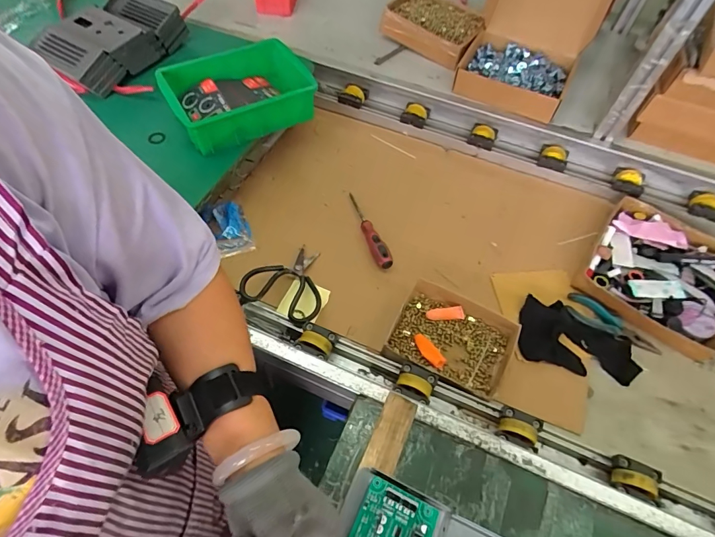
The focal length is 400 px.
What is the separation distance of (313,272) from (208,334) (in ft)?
1.297

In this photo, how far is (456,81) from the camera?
82.4 cm

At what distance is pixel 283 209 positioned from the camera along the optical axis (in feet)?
2.529

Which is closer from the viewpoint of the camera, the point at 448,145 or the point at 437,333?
the point at 437,333

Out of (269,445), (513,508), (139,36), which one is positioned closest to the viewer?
(269,445)

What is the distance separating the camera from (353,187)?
0.784 meters

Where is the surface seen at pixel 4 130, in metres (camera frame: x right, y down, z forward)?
(-0.156, -0.061, 0.179)

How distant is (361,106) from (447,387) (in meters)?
0.614

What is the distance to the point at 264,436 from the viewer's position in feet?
0.980

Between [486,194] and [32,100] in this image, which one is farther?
[486,194]

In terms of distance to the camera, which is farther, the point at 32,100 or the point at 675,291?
the point at 675,291

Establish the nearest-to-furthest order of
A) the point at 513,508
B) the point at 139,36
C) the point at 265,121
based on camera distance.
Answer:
1. the point at 513,508
2. the point at 265,121
3. the point at 139,36

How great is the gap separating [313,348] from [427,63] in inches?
27.58

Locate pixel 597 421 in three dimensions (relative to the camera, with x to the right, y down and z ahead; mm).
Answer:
(347, 221, 574)

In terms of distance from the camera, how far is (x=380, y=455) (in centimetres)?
44.6

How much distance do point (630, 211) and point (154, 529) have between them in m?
0.877

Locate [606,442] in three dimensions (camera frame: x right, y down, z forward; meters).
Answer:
(0.351, 0.244, 0.556)

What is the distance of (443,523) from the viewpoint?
0.364 m

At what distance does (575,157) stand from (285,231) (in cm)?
60.0

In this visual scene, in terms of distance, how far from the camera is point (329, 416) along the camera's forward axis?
1161 mm

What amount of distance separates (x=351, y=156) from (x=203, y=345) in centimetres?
60.0

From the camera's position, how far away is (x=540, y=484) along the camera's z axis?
0.454 m

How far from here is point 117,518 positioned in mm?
277
